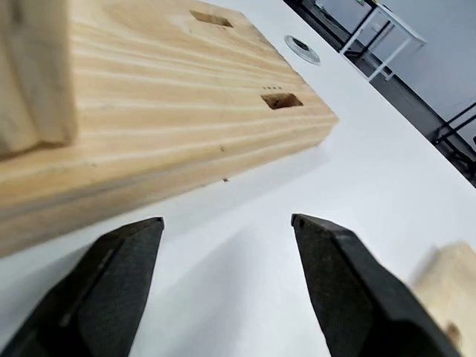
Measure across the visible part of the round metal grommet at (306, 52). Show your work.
Actual size ≈ 6.8 cm
Edge pixels: (284, 36), (320, 63)
Apparent size = √((320 - 284)² + (63 - 36)²) = 45 px
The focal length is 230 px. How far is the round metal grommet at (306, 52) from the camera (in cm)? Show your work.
Distance from the camera = focal length × actual size / apparent size = 230 × 6.8 / 45 = 34.8 cm
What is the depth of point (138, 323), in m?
0.077
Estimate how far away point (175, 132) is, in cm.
10.5
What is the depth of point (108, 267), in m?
0.061
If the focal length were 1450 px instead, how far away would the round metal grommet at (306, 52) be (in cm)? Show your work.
Distance from the camera = focal length × actual size / apparent size = 1450 × 6.8 / 45 = 219.1 cm
